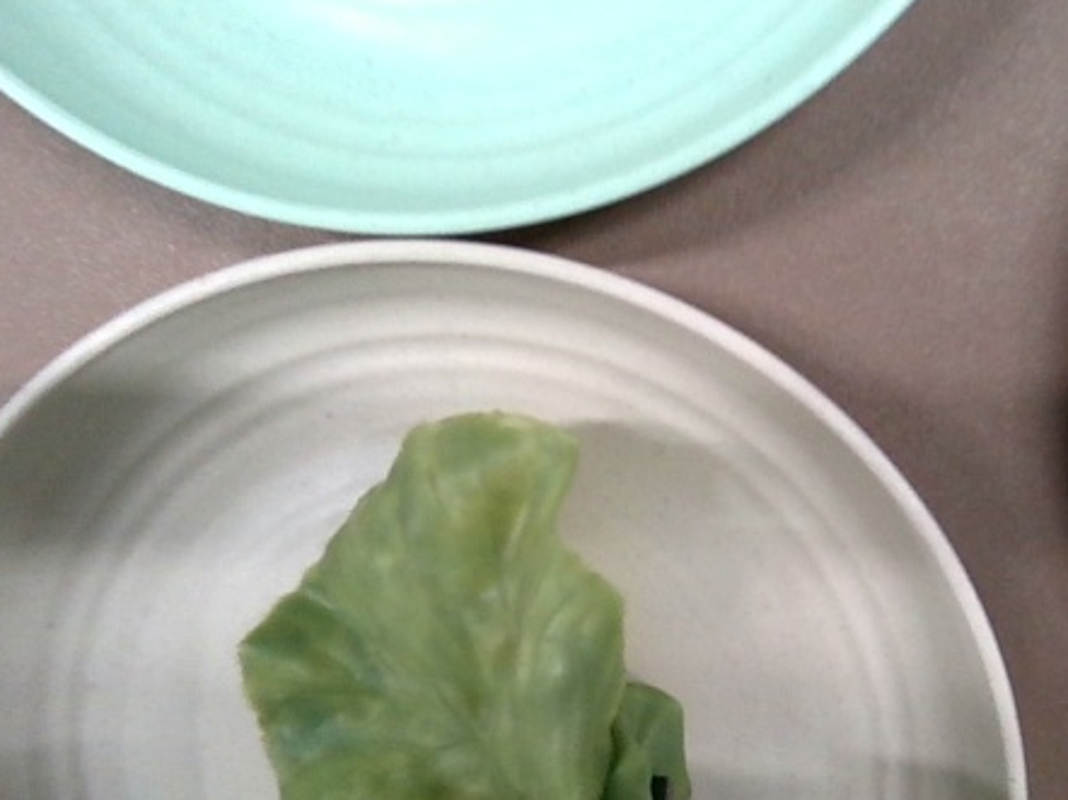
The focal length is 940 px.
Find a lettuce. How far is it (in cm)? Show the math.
Pixel: (438, 690)
Endpoints: (259, 722), (621, 617)
Size in pixels = sqrt((621 - 259)^2 + (722 - 617)^2) = 377 px
True size: about 6.2 cm
Depth = focal length * true size / size in pixels = 940 * 6.2 / 377 = 15.5 cm
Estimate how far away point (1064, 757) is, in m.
0.173
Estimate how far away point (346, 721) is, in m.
0.148
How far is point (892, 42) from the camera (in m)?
0.153
